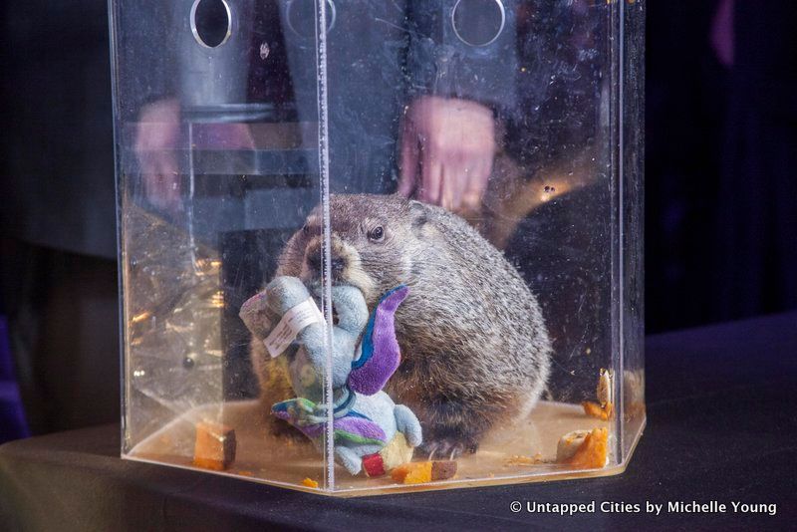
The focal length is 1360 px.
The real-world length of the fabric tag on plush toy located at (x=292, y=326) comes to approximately 0.06 m.
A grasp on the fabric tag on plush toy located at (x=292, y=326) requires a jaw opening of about 0.02 m.
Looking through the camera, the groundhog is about 1.35 m away.
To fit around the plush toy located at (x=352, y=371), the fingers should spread 0.17 m.
